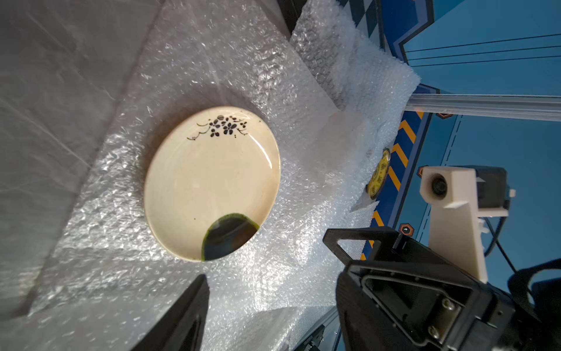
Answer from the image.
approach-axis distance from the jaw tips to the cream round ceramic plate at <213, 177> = 12.3 centimetres.
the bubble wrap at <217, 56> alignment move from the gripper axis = 5.2 centimetres left, 9.5 centimetres up.
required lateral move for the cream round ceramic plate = Left.
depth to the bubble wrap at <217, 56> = 17.8 centimetres.
